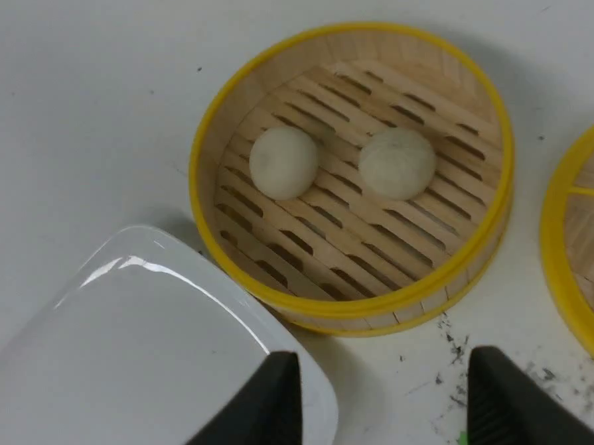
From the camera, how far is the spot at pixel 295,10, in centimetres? 58.0 cm from the camera.
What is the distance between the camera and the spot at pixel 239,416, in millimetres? I'd say 90 mm.
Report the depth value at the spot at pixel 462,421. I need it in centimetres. Depth: 37.5 cm.
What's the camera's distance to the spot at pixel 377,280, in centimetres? I'd say 39.5 cm.
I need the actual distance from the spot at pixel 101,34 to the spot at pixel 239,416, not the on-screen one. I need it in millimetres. Around 619 mm.
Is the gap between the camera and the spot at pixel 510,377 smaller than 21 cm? yes
